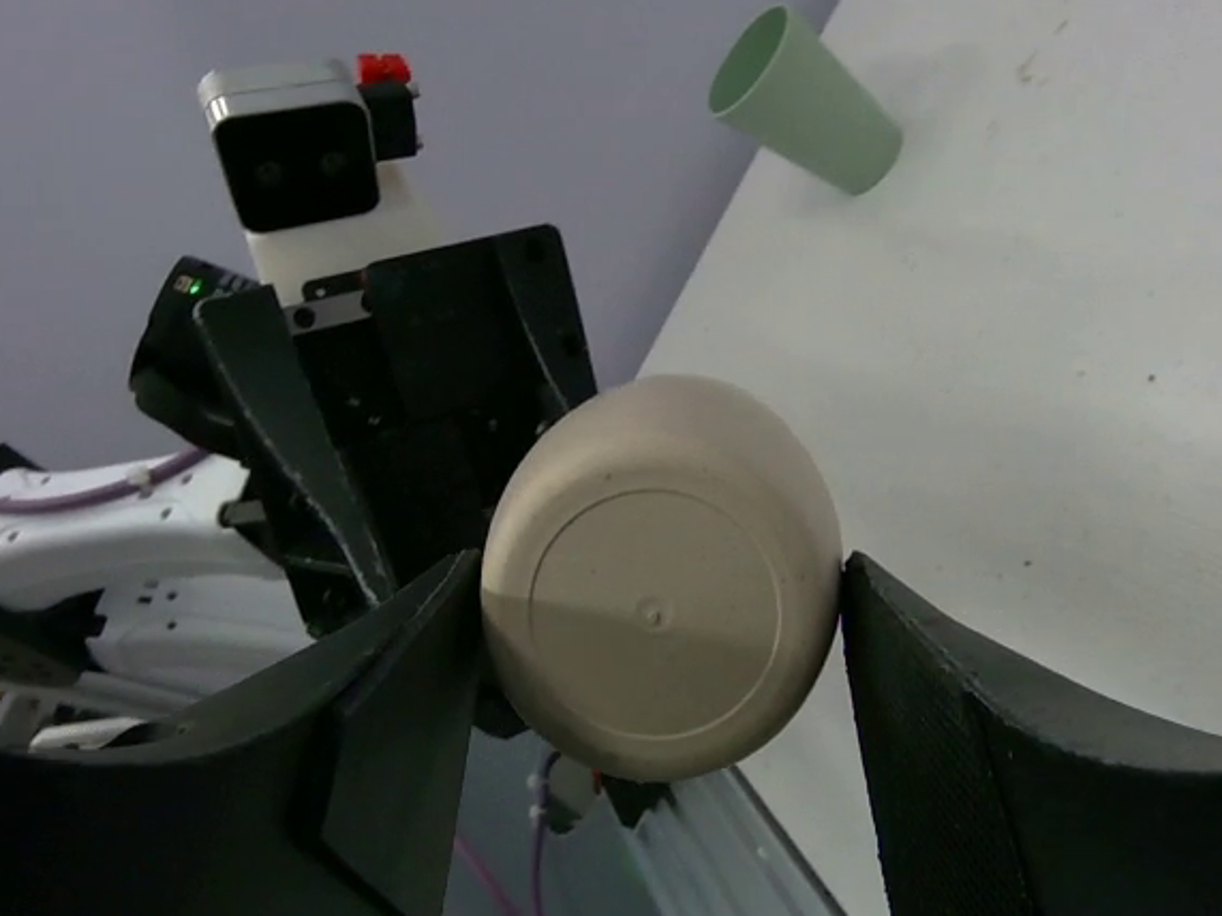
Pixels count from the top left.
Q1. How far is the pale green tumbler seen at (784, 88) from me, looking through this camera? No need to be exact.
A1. 552 millimeters.

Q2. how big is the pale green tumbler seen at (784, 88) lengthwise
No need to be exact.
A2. 142 millimeters.

